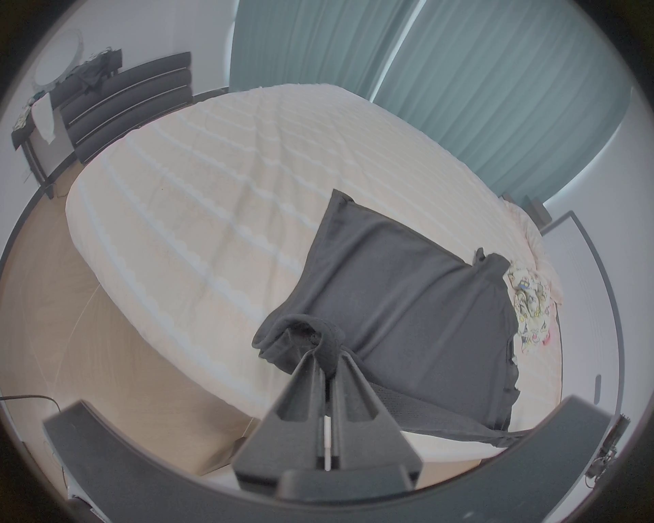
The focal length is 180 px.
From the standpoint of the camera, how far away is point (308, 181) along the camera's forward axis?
12.39 inches

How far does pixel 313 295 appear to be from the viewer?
21.1 centimetres

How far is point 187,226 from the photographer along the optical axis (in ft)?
0.680

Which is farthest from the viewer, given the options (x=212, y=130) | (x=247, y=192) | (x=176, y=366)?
(x=212, y=130)

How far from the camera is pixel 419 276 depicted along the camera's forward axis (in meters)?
0.281

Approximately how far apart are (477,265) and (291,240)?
446mm

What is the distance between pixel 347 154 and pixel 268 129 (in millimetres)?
208

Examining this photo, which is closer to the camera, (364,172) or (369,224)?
(369,224)

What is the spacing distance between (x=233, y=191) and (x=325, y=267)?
19.3 centimetres

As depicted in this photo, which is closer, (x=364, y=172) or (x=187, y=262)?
(x=187, y=262)

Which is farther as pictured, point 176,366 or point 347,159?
point 347,159

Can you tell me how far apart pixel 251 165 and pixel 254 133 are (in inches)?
5.34

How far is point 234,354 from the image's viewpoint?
164 mm

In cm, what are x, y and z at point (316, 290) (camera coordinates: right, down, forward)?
(-1.1, 3.5, 21.5)

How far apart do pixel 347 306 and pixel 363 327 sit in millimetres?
33

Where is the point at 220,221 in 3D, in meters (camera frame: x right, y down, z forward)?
(-0.149, -0.058, 0.227)

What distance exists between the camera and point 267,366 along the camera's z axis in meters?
0.169

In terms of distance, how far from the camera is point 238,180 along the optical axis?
269 mm

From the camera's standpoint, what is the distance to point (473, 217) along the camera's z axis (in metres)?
0.521

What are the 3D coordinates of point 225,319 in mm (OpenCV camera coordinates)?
(-111, 64, 177)

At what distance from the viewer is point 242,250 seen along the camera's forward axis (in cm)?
21.9

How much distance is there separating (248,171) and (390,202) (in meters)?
0.295

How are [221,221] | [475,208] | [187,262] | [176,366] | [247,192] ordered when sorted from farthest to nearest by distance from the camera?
[475,208], [247,192], [221,221], [187,262], [176,366]
